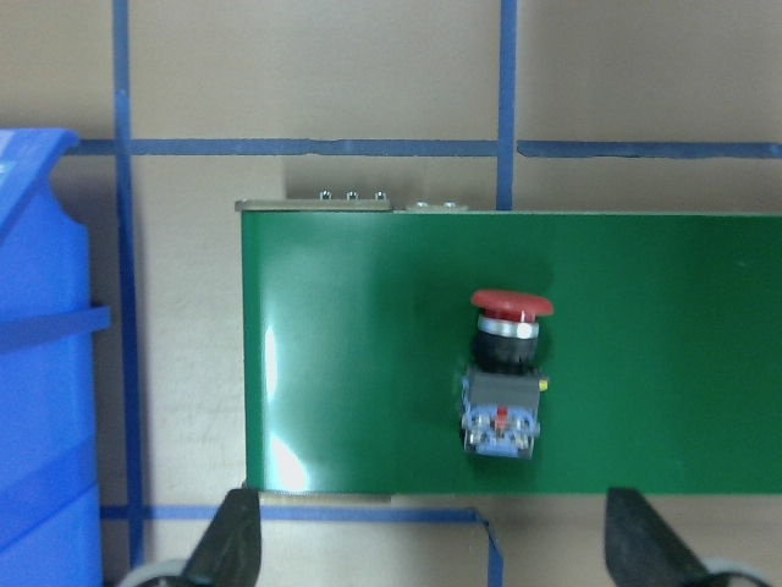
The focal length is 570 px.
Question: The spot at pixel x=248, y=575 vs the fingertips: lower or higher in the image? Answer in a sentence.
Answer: The spot at pixel x=248, y=575 is lower in the image.

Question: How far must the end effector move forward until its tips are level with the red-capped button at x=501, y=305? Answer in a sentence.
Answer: The red-capped button at x=501, y=305 lies ahead of the gripper tips, along the gripper axis, by 131mm.

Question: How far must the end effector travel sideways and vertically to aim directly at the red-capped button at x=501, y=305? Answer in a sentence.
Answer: The gripper is lined up with the red-capped button at x=501, y=305 once it moves 41mm right and 38mm up.

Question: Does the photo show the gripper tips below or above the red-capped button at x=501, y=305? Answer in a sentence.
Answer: The gripper tips appear below the red-capped button at x=501, y=305 in the photo.

